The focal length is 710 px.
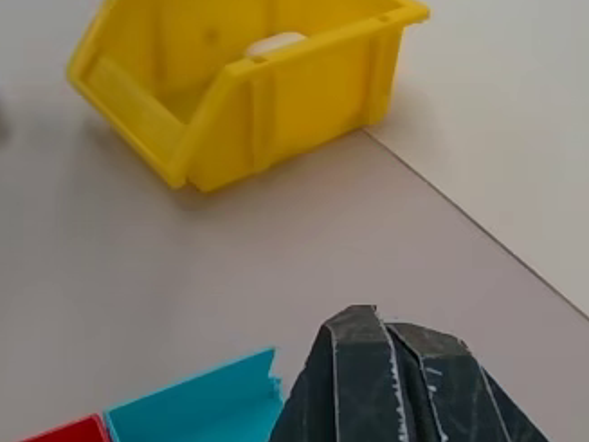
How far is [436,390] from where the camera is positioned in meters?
0.070

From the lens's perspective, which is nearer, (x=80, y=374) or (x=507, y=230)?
(x=80, y=374)

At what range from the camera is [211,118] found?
14.02 inches

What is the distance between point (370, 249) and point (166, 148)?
117mm

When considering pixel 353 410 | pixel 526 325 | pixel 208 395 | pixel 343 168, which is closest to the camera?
pixel 353 410

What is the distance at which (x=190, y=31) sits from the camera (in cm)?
44.9

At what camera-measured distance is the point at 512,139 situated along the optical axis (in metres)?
0.463

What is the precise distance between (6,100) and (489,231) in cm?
30.4

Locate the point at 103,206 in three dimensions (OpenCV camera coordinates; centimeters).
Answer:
(-10.2, -0.7, 39.1)

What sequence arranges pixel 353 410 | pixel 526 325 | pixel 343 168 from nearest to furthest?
pixel 353 410, pixel 526 325, pixel 343 168

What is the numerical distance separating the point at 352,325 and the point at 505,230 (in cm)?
33.6

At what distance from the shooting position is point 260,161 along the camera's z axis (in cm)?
40.0

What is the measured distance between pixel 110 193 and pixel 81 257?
0.049 m

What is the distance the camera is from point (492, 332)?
0.342 meters

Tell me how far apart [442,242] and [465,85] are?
16.7 cm

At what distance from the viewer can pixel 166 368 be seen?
31.3 centimetres

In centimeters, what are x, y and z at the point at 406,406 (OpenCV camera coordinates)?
(1.1, 1.8, 6.8)

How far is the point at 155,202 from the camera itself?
1.296ft

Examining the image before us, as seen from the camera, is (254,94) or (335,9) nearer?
(254,94)

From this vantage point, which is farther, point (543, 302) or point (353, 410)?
point (543, 302)

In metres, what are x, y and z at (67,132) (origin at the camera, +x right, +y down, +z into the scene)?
(-0.134, -0.052, 0.437)

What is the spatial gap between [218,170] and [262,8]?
14.7 cm

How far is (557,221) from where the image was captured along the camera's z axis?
408 millimetres
